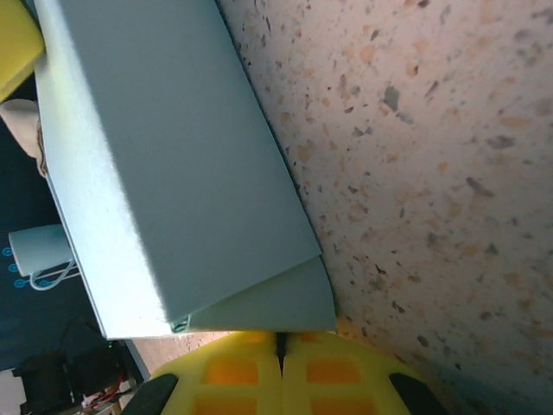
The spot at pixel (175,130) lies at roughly 3 inches from the camera.
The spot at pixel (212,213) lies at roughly 3 inches from the camera.
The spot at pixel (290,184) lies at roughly 3 inches from the camera.
